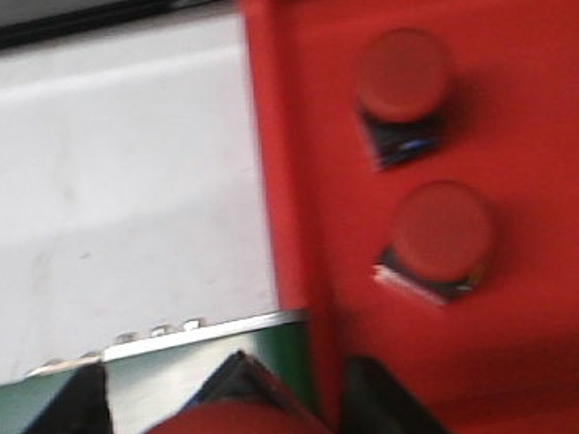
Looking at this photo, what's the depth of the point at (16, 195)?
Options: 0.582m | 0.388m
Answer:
0.388m
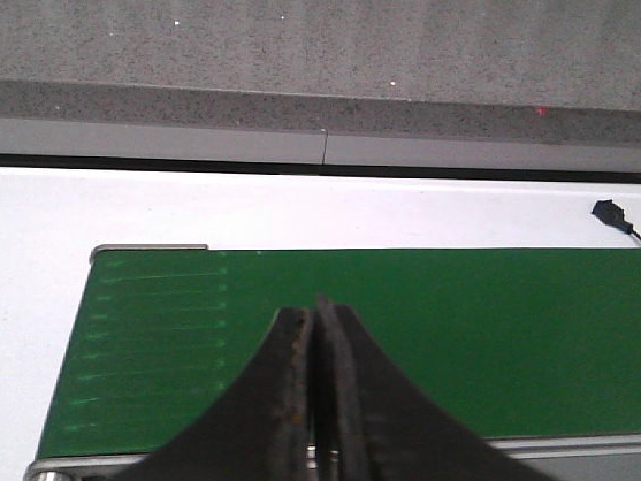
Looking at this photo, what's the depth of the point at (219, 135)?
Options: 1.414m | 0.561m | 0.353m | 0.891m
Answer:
0.561m
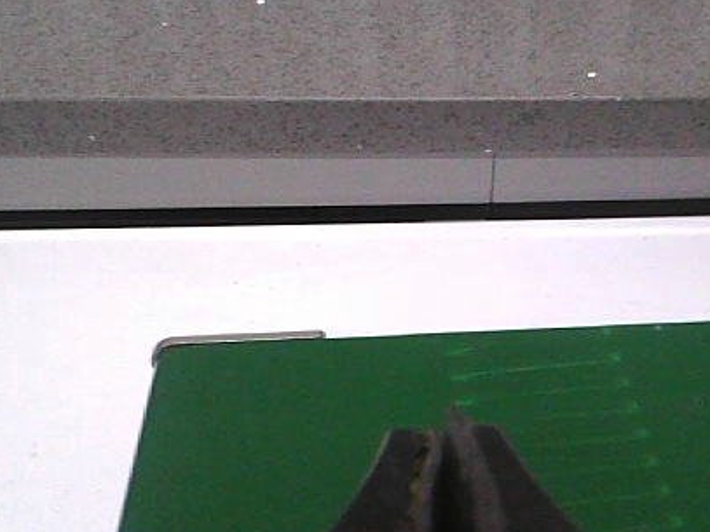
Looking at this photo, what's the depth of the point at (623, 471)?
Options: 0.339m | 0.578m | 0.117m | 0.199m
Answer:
0.339m
